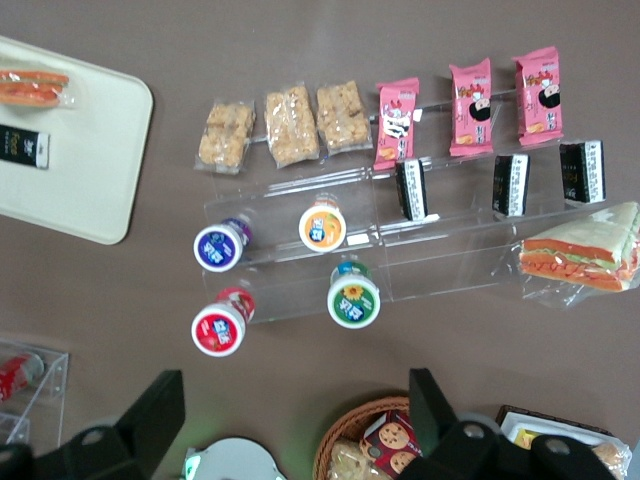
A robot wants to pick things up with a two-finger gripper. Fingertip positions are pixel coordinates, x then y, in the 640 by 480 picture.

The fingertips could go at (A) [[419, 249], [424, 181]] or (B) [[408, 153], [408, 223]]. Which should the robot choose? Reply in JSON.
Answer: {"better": "B", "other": "finger_hits_object"}

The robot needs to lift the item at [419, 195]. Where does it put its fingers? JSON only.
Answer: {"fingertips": [[389, 191], [428, 186]]}

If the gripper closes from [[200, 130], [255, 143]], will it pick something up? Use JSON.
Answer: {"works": true}

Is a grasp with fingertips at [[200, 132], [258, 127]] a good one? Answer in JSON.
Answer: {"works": true}

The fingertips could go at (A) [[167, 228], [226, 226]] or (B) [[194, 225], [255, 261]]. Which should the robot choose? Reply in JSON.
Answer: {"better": "B", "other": "finger_hits_object"}

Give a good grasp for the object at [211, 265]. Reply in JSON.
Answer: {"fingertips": [[205, 219], [242, 268]]}

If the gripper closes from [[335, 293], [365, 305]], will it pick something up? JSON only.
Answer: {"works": false, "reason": "too_narrow"}

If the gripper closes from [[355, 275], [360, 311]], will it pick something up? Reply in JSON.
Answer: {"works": false, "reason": "too_narrow"}

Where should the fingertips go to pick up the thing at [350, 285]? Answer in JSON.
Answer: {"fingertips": [[319, 299], [386, 289]]}

